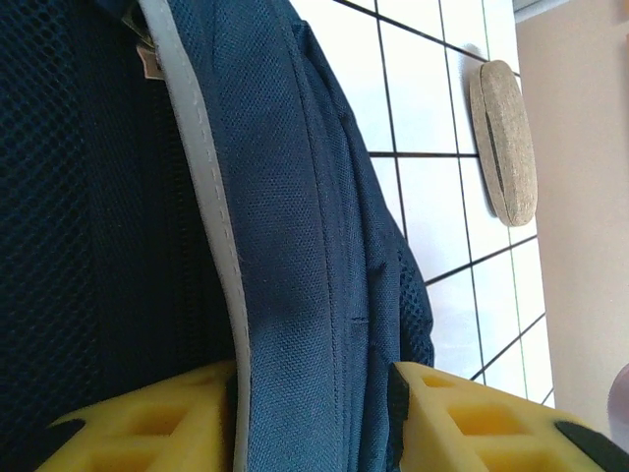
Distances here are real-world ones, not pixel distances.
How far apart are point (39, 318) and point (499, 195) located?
1.269 ft

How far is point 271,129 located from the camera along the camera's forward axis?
8.3 centimetres

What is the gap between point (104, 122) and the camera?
0.077 m

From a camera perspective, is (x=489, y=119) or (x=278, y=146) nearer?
(x=278, y=146)

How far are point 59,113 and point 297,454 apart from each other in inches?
3.17

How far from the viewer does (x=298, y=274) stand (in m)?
0.082

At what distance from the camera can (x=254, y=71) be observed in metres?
0.083

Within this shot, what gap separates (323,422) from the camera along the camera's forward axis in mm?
84

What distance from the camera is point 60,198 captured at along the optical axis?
2.74 inches

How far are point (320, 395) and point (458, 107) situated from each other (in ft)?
1.120

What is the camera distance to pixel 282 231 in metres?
0.080

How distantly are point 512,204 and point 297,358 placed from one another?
1.160ft

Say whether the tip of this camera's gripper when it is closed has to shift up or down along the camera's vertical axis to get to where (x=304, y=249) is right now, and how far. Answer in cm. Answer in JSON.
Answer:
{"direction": "up", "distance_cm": 3.2}

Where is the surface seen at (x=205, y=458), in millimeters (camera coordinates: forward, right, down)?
(61, -17, 35)

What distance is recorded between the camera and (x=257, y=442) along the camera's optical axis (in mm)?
73

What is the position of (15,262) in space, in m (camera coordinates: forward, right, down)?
(0.064, -0.050, 0.004)

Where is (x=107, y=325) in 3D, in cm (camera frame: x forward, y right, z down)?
(7.4, -3.9, 1.7)

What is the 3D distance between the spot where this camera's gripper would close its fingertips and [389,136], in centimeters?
22.1

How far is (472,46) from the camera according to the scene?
1.269 ft

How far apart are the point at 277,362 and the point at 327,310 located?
0.055ft

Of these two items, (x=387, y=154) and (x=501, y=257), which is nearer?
(x=387, y=154)

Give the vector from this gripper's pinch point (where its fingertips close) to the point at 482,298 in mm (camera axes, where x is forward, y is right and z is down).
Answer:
(277, 161, 23)

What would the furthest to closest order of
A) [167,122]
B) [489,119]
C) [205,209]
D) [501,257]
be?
[501,257], [489,119], [167,122], [205,209]

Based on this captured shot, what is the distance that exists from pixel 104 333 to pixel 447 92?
1.142 feet

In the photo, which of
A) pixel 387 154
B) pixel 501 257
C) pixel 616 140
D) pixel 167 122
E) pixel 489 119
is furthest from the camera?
pixel 616 140

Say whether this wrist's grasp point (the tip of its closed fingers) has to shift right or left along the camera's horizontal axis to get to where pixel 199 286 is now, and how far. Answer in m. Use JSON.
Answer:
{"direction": "left", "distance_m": 0.027}

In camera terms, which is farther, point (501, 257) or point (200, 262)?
point (501, 257)
